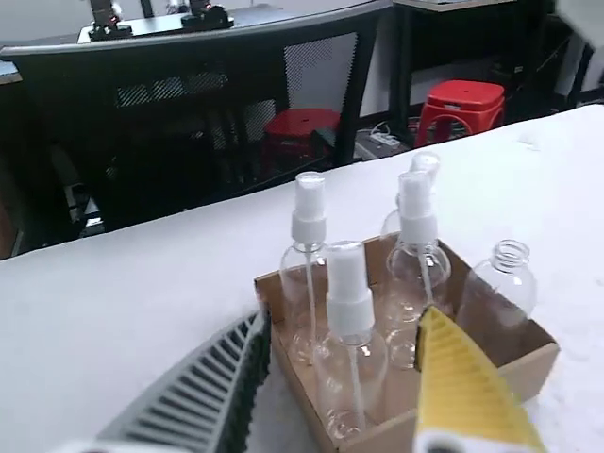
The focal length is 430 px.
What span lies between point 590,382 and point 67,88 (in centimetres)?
62.2

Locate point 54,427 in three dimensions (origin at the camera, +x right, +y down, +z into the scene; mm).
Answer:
(-180, 145, 308)

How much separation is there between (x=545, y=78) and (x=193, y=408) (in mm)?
2630

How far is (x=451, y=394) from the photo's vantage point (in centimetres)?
9.3

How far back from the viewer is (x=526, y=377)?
27.1 centimetres

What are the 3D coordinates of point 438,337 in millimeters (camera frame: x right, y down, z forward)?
(36, 29, 113)

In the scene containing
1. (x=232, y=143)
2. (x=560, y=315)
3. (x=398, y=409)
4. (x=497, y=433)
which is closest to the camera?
(x=497, y=433)

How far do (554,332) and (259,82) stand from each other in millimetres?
476

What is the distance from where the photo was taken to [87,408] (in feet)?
1.05

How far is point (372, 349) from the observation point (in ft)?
0.72

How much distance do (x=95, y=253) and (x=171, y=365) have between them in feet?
0.69

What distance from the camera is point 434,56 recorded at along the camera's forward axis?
224.7cm

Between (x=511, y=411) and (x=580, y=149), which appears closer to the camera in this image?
(x=511, y=411)

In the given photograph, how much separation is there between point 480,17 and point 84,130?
2.20 m

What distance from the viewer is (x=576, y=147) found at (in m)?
0.56

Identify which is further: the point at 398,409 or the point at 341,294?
the point at 398,409

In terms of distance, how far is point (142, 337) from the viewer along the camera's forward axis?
1.232 feet

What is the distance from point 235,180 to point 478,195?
0.38 meters

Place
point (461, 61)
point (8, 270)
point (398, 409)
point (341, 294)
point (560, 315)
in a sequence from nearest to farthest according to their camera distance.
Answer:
point (341, 294) < point (398, 409) < point (560, 315) < point (8, 270) < point (461, 61)

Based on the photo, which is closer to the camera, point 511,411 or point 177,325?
point 511,411

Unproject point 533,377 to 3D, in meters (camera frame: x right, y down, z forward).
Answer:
(0.149, 0.097, 0.276)

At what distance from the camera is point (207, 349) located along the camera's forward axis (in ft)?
0.34

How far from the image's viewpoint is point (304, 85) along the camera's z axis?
64.3cm
